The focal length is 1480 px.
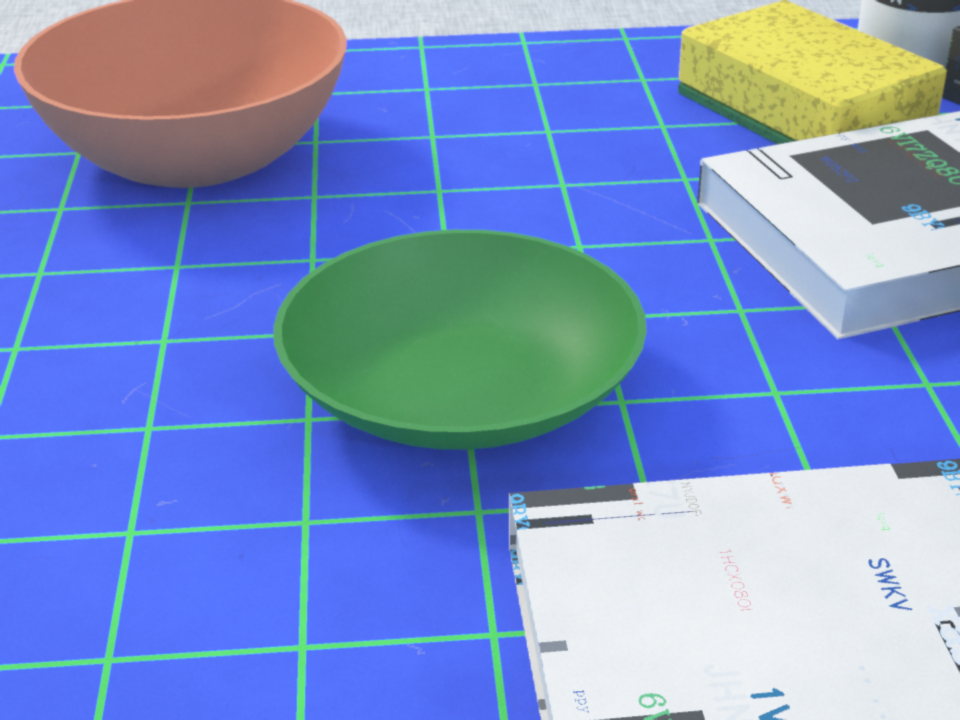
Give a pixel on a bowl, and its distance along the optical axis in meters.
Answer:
(183,79), 0.741 meters

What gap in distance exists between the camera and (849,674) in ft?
1.294

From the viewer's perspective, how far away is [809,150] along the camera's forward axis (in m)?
0.655

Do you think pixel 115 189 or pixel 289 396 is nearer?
pixel 289 396

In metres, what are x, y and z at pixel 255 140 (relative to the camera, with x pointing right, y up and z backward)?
(-0.097, 0.095, -0.642)

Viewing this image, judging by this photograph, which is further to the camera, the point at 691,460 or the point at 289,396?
the point at 289,396

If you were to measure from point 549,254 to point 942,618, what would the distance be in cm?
22.3

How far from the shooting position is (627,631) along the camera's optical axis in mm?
409

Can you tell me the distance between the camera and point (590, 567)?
430 millimetres

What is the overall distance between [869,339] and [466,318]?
156 mm

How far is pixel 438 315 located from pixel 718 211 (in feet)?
0.488

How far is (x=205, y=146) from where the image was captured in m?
0.632

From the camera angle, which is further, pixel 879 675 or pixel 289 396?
pixel 289 396

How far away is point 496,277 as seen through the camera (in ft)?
1.907

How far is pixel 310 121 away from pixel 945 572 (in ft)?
1.185

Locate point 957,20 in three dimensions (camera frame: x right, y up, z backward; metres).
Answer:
(0.241, 0.171, -0.746)

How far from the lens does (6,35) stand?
2739 millimetres

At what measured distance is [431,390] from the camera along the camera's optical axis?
0.538m
